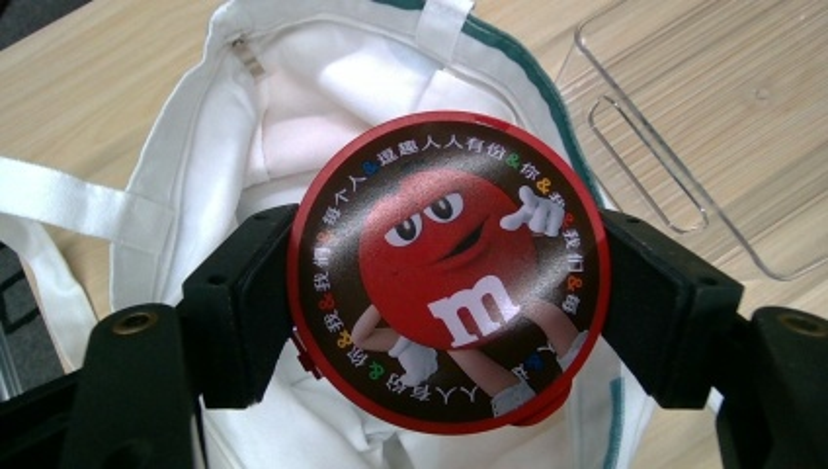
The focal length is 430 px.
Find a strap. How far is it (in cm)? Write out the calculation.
Pixel: (47, 196)
Edge pixels: (74, 231), (87, 184)
Size in the image = sqrt((87 - 74)^2 + (231 - 184)^2) = 49 px
Actual size ≈ 2.1 cm
Distance from the camera = focal length * actual size / size in the image = 430 * 2.1 / 49 = 18.4 cm
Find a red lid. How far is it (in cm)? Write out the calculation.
Pixel: (450, 255)
Edge pixels: (449, 112), (449, 432)
Size in the image = 432 - 112 = 320 px
Actual size ≈ 6.1 cm
Distance from the camera = focal length * actual size / size in the image = 430 * 6.1 / 320 = 8.2 cm
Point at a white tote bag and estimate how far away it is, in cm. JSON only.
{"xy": [317, 67], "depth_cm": 26.3}
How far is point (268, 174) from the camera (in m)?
0.27
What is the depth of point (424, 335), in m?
0.08
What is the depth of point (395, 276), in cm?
8.1
